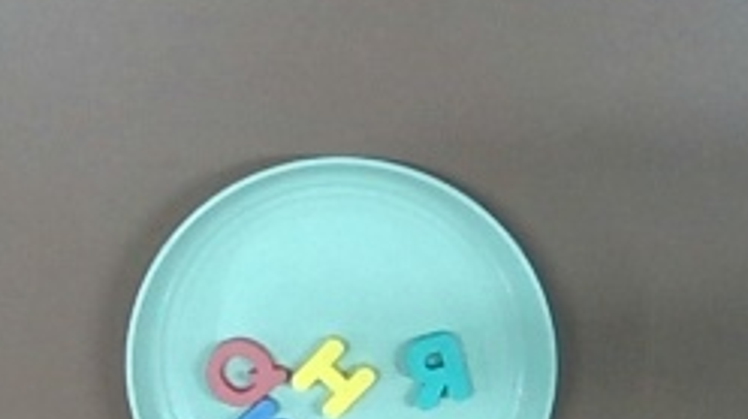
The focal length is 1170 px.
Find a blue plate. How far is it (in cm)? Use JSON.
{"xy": [363, 254], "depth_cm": 55.7}
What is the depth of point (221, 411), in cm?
57.1
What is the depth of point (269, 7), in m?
0.55
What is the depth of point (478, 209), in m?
0.53
